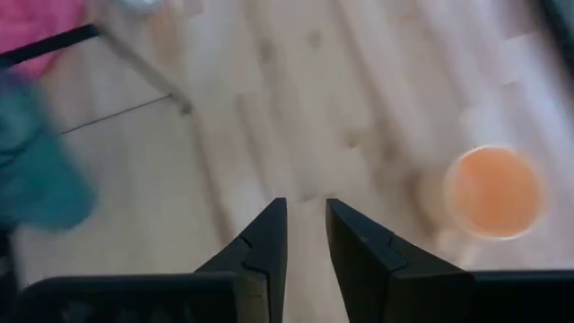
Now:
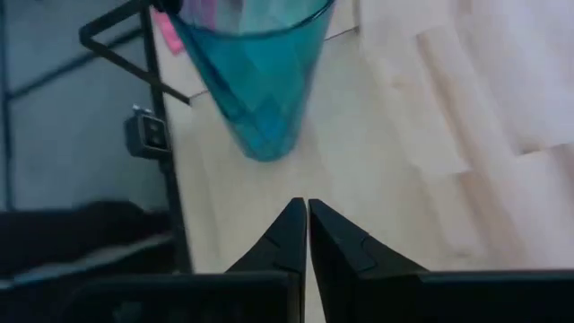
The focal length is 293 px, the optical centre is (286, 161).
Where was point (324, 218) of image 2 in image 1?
on the gripper
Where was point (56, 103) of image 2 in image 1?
out of view
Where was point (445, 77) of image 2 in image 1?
[255, 135]
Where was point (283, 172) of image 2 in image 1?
[118, 215]
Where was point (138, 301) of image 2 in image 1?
on the gripper
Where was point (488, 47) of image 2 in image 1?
[287, 113]
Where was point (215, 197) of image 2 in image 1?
[51, 239]
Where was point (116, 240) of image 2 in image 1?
out of view
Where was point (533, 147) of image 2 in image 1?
[311, 195]
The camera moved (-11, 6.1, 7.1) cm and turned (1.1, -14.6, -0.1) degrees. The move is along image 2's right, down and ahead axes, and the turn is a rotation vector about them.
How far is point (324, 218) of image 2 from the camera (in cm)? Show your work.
Match in image 1: it moves with the camera, so can't triangulate
Estimated depth ≈ 8.8 cm
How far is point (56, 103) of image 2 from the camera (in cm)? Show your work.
Match in image 1: out of view, so can't triangulate
Estimated depth ≈ 162.0 cm
